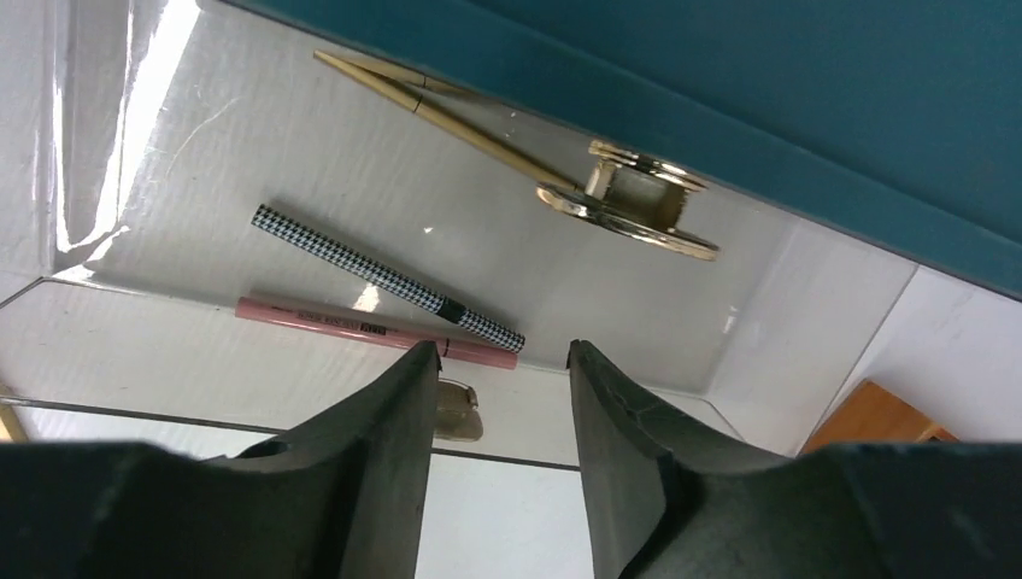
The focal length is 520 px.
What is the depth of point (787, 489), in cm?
3.9
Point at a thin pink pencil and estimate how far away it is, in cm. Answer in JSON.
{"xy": [317, 322], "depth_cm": 23.1}
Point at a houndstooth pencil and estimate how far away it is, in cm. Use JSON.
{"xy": [271, 222], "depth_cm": 21.0}
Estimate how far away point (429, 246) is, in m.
0.235
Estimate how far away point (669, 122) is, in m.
0.065
